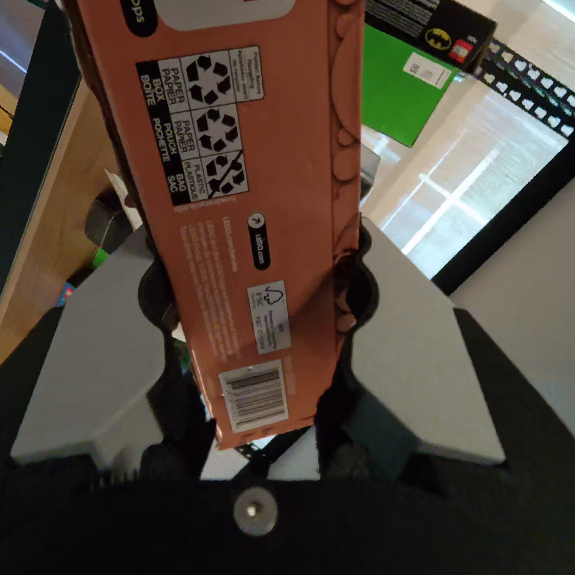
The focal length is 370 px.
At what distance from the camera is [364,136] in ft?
1.792

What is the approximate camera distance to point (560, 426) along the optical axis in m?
0.071

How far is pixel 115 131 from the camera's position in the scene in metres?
0.080

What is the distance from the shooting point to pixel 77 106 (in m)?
0.319

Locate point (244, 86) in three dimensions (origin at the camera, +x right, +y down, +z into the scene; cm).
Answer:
(-1.0, -4.7, 8.1)

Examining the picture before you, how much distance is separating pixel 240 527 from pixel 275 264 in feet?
0.227

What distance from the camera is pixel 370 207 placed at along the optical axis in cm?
90.9

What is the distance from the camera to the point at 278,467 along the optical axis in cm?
118.4

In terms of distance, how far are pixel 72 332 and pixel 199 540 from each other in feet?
0.169

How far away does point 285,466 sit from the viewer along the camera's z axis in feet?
3.695

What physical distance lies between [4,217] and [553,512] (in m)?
0.491

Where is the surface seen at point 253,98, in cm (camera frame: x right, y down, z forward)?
(-0.8, -4.5, 8.3)

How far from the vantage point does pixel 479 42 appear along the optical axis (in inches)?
13.00

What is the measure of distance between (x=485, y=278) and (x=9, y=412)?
87.5 centimetres

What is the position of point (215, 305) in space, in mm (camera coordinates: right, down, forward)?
(-22, 4, 112)

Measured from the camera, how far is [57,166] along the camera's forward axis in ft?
1.139
